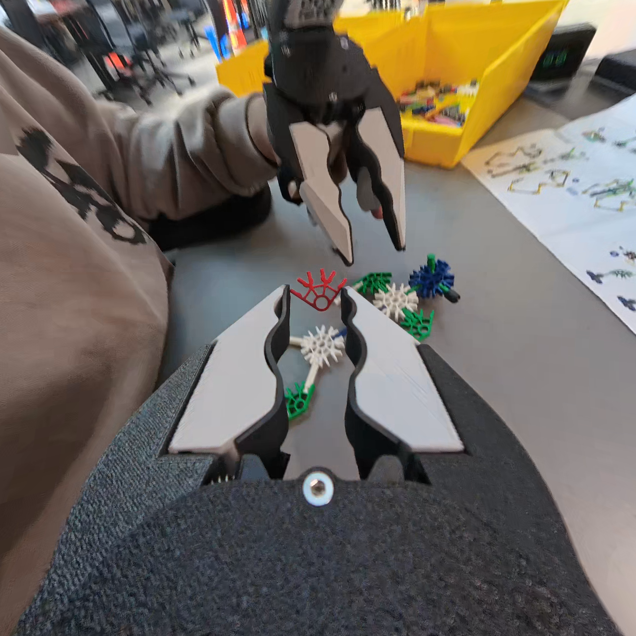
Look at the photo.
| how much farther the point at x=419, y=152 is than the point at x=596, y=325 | 5.9 inches |
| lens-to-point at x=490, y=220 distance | 11.7 inches |
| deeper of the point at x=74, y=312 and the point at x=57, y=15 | the point at x=57, y=15 |
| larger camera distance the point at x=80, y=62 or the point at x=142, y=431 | the point at x=80, y=62 |
